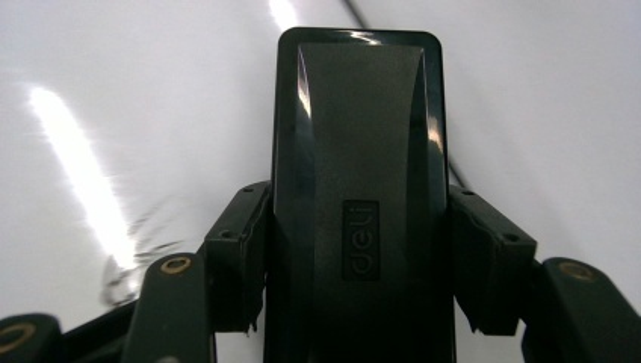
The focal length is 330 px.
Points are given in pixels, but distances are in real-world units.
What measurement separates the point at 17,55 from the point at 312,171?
0.388 feet

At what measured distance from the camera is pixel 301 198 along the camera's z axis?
83 mm

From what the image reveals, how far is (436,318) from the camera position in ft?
0.254

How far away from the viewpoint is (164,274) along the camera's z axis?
0.199 feet

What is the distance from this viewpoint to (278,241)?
0.266ft

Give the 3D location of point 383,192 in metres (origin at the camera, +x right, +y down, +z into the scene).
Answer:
(0.016, 0.003, 0.083)

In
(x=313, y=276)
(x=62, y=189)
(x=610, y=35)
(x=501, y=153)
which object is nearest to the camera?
(x=313, y=276)

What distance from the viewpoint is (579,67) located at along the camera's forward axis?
0.153 metres

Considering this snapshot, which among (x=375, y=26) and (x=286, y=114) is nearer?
(x=286, y=114)

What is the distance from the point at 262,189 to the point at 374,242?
0.109ft

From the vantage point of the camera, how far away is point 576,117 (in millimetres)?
148

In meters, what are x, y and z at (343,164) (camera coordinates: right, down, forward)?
(0.006, -0.004, 0.084)

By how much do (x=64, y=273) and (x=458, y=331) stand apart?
13.1 centimetres

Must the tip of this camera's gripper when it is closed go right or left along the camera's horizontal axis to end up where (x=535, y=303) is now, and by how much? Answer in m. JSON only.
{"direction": "right", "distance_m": 0.033}

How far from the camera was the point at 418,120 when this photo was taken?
0.087m

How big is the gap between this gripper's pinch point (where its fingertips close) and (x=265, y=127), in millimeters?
41

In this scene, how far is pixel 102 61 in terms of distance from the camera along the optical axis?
0.120 meters

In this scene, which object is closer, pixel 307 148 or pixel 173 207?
pixel 307 148

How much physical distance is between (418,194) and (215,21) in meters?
0.104

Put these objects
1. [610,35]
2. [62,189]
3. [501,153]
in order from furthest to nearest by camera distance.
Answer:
[610,35] → [501,153] → [62,189]

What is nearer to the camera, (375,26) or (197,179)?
(197,179)

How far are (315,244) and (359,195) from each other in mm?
16

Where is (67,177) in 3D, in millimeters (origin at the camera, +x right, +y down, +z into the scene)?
(-86, -1, 111)

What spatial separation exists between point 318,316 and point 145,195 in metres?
0.075

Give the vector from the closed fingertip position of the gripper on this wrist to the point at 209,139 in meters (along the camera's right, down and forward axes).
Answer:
(-0.049, -0.022, 0.007)

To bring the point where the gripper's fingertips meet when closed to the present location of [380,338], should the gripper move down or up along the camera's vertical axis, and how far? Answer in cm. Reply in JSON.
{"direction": "down", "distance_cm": 3.0}

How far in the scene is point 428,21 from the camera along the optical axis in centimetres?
14.5
